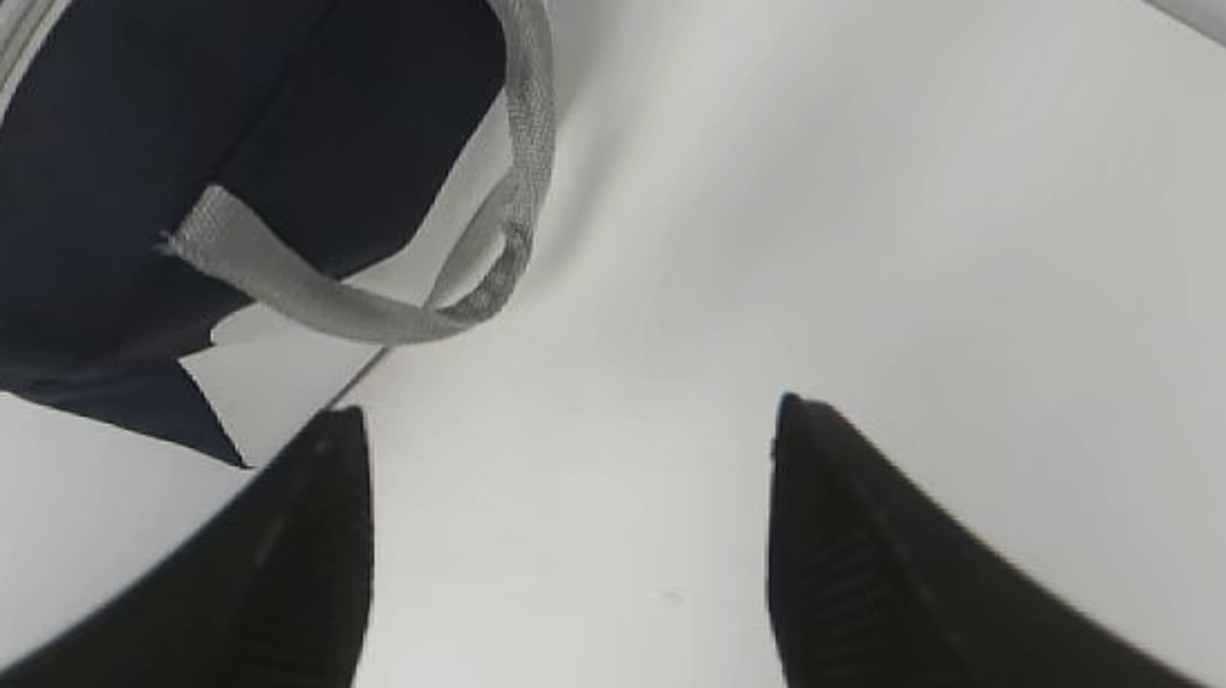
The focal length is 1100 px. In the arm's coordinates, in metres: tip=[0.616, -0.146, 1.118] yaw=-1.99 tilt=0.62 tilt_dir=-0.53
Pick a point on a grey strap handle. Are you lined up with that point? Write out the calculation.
Grey strap handle: pixel (220, 238)
Spot straight below the gripper: (491, 470)
Error right in the image ~ -0.070 m
Error up in the image ~ 0.056 m
Image right, in the arm's axes = (cos(yaw), sin(yaw)) = (cos(-1.99), sin(-1.99)) = (-0.407, -0.913)
Image up, in the arm's axes = (-sin(yaw), cos(yaw)) = (0.913, -0.407)
Move = error right * image right + error up * image up = -0.070 * (-0.407, -0.913) + 0.056 * (0.913, -0.407) = (0.080, 0.041) m
Target = tip + move = (0.616, -0.146) + (0.080, 0.041) = (0.696, -0.105) m
Distance to move = sqrt(0.080**2 + 0.041**2) = 0.090 m
Lined up (within 0.02 m)? 0.090 >= 0.02, so no
